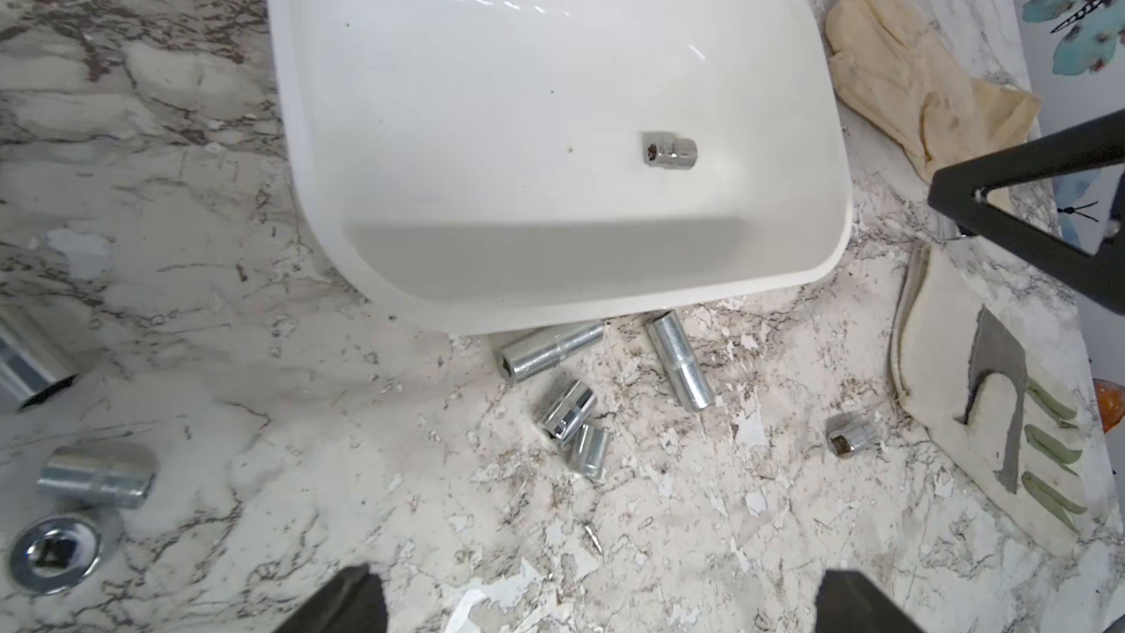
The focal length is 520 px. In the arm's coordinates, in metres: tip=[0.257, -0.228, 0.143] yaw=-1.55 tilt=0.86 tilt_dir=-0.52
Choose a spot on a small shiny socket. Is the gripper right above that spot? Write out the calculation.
Small shiny socket: at (572, 406)
Spot straight below the gripper: (427, 508)
Offset right in the image ≈ 0.056 m
Offset up in the image ≈ 0.038 m
Image right, in the arm's axes = (cos(yaw), sin(yaw)) = (cos(-1.55), sin(-1.55)) = (0.021, -1.000)
Image up, in the arm's axes = (-sin(yaw), cos(yaw)) = (1.000, 0.021)
Move = offset right * image right + offset up * image up = 0.056 * (0.021, -1.000) + 0.038 * (1.000, 0.021) = (0.039, -0.055) m
Target = tip + move = (0.257, -0.228) + (0.039, -0.055) = (0.296, -0.283) m
Distance to move = sqrt(0.039^2 + (-0.055)^2) = 0.067 m
Lined up (within 0.02 m)? 0.067 >= 0.02, so no
